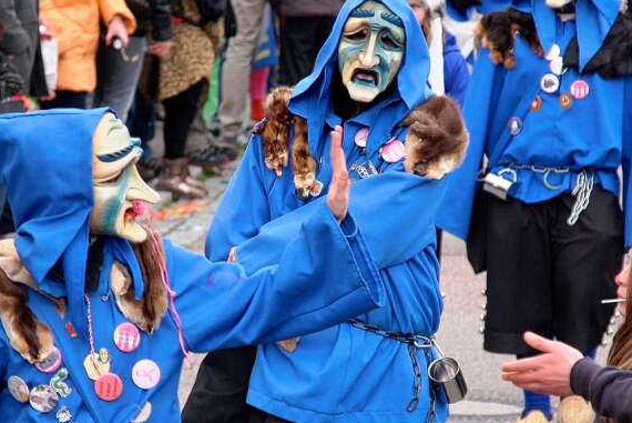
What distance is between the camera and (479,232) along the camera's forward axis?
48.5 feet

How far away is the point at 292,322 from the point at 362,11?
219 centimetres

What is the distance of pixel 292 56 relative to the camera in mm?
23360

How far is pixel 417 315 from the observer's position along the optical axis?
32.1ft

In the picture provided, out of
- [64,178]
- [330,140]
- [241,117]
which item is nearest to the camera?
[64,178]

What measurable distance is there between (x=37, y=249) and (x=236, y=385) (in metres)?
2.57

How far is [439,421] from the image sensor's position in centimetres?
1000

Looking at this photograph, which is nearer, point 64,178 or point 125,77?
point 64,178

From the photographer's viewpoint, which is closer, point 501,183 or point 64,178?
point 64,178

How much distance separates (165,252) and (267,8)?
1718cm

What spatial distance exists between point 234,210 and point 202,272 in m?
1.94

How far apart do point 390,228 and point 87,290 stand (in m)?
1.97

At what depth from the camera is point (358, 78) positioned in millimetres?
9906

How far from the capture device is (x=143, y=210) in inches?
312

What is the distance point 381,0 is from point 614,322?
7.80m

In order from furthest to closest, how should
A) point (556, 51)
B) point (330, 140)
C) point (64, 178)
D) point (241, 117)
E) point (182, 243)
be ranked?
1. point (241, 117)
2. point (182, 243)
3. point (556, 51)
4. point (330, 140)
5. point (64, 178)

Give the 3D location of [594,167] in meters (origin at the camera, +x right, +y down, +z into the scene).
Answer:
(1.15, -0.18, 13.99)

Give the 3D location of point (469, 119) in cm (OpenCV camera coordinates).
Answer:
(65, -39, 1436)

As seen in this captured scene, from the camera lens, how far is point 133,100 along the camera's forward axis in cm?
2286

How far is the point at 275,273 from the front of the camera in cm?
808

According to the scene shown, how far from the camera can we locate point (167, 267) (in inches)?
314

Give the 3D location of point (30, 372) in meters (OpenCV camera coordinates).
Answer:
(-0.64, 0.36, 7.58)

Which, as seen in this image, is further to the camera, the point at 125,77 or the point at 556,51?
the point at 125,77
